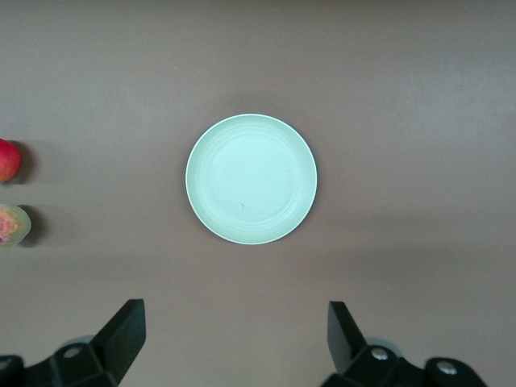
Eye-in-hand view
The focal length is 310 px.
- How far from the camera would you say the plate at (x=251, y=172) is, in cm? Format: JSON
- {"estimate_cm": 54.9}
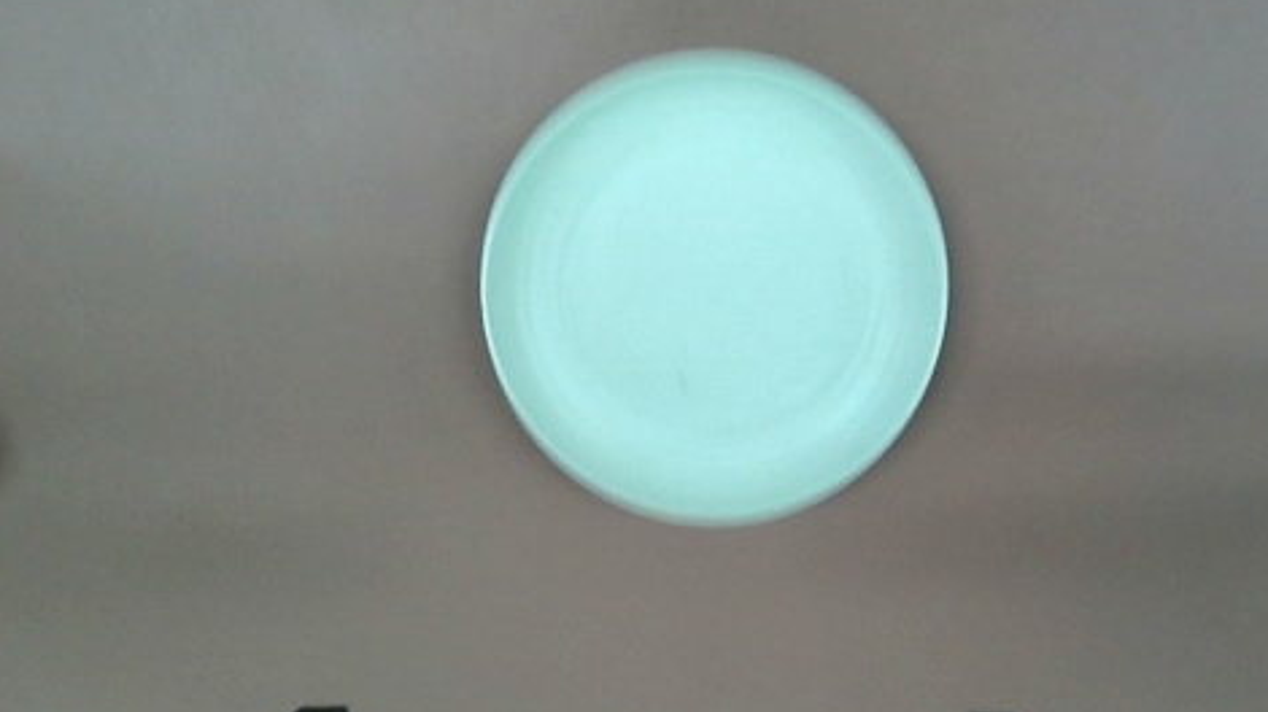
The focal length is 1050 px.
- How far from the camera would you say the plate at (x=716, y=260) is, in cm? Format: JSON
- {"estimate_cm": 51.4}
